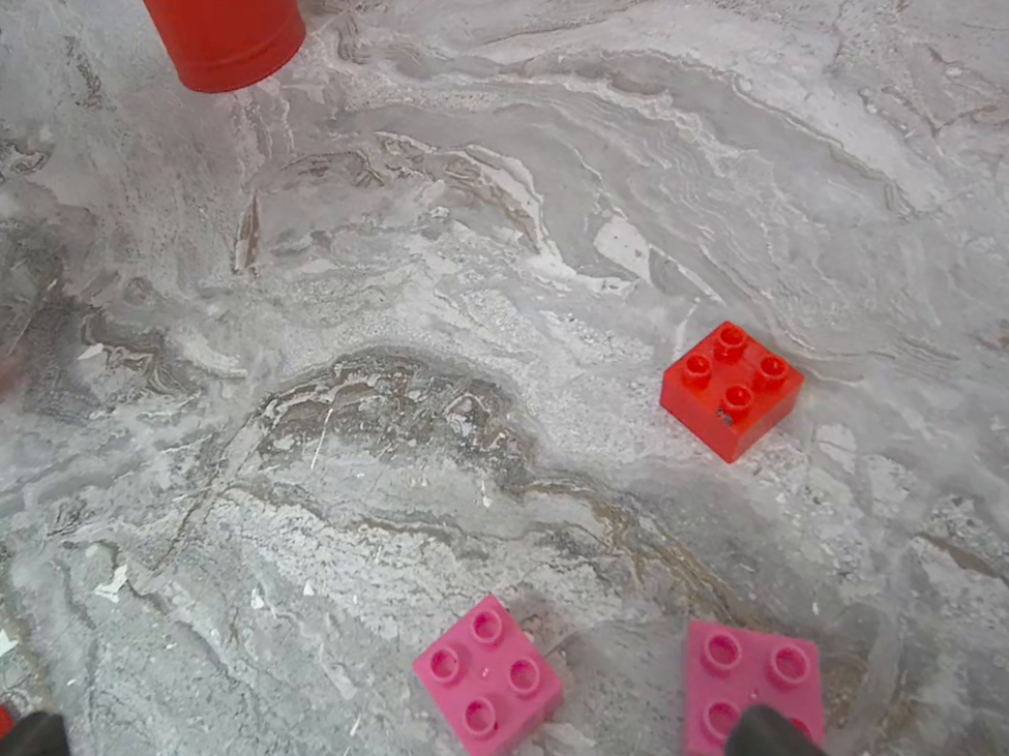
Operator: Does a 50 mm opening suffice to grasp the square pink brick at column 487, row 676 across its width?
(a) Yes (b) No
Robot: (a) Yes
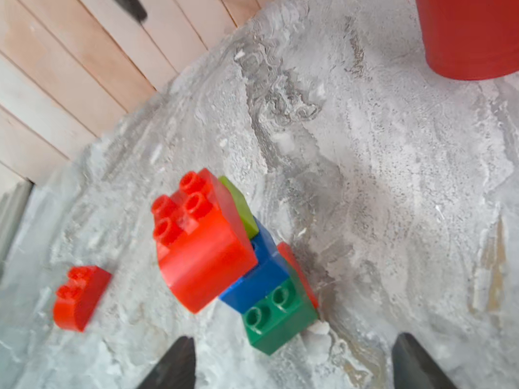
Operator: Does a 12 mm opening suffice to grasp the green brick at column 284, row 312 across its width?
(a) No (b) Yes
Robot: (a) No
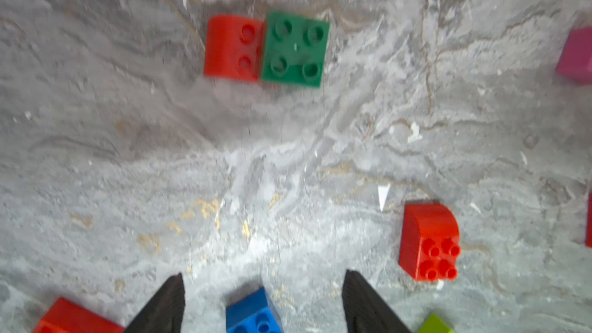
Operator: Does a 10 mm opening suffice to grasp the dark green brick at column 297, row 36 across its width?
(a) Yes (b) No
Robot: (b) No
